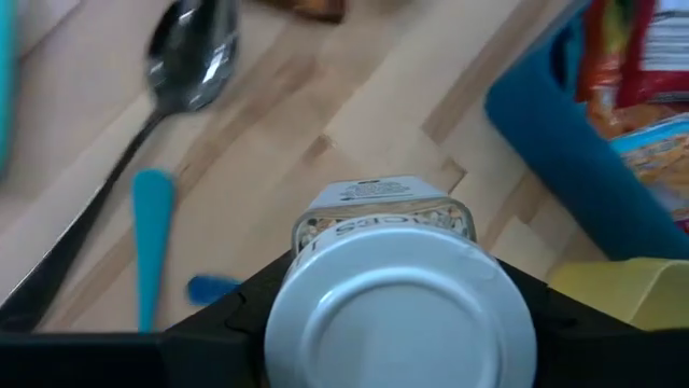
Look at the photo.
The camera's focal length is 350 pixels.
**Between the jar at (397,282) and the counter at (355,128), what's the distance, in metres?**
0.165 meters

**How far away does the blue bin at (560,119) sit from the point where this was shot, in metres?**
0.181 meters

**What's the depth to the counter at (355,128), in metres?**
0.214 meters

**camera to the point at (457,269) distance pls
(in metres)**
0.059 meters

**From the camera, how far is the point at (238,123), in metres?**
0.200 meters

